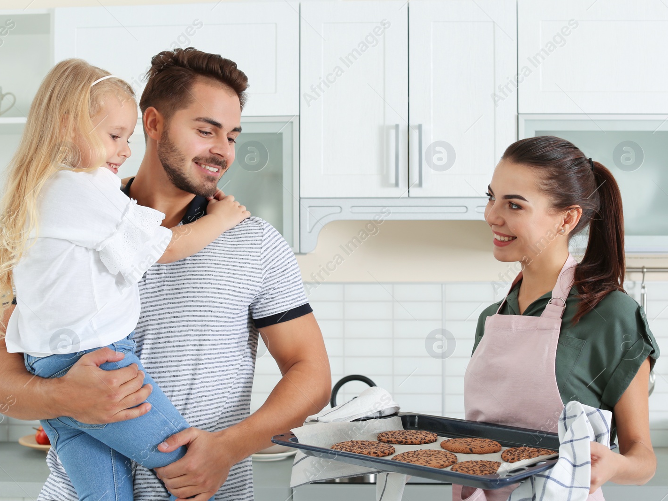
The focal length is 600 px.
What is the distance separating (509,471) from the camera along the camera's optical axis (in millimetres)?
765

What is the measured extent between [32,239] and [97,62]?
1323 millimetres

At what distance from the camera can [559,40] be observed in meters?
1.99

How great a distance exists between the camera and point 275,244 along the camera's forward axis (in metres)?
1.20

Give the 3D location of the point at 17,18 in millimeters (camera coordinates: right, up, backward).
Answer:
(-1146, 839, -2184)

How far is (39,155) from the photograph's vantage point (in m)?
1.03

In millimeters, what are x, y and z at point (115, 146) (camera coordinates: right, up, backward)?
(-402, 192, -1106)

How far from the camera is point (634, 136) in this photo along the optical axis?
2.02 m

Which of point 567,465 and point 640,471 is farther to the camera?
point 640,471

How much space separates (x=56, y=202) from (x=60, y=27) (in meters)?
1.39

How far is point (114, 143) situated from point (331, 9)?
1172 millimetres

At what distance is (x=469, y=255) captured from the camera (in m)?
2.37

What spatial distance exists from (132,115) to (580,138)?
1.53m

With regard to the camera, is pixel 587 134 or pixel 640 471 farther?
pixel 587 134

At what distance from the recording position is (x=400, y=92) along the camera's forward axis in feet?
6.58

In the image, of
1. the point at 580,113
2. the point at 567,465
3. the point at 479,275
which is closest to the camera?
the point at 567,465

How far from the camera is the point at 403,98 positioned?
78.9 inches

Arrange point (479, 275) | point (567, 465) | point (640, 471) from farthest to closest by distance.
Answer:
1. point (479, 275)
2. point (640, 471)
3. point (567, 465)

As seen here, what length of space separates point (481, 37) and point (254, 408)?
1599mm

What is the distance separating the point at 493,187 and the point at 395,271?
3.89 ft

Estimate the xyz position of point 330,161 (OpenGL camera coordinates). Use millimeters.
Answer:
(-12, 300, -2020)

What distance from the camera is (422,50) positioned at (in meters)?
2.01

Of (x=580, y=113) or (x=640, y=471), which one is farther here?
(x=580, y=113)
